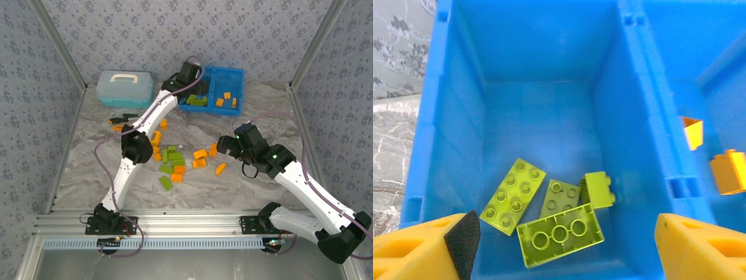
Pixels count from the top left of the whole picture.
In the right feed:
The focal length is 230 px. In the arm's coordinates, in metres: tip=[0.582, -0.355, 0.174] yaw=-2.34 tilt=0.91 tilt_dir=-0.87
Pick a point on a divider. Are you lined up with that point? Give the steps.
Divider: at (635, 116)
Where the gripper would land if it went straight down: (550, 239)
Gap right in the image ~ 0.057 m
Gap up in the image ~ 0.079 m
Image right, in the arm's axes = (cos(yaw), sin(yaw)) = (cos(-2.34), sin(-2.34)) = (-0.696, -0.718)
Image up, in the arm's axes = (-sin(yaw), cos(yaw)) = (0.718, -0.696)
Move = gap right * image right + gap up * image up = 0.057 * (-0.696, -0.718) + 0.079 * (0.718, -0.696) = (0.017, -0.096) m
New position = tip + move = (0.582, -0.355) + (0.017, -0.096) = (0.599, -0.451) m
Length of the move = sqrt(0.017**2 + (-0.096)**2) = 0.097 m
Lined up (within 0.02 m)? 0.097 >= 0.02, so no
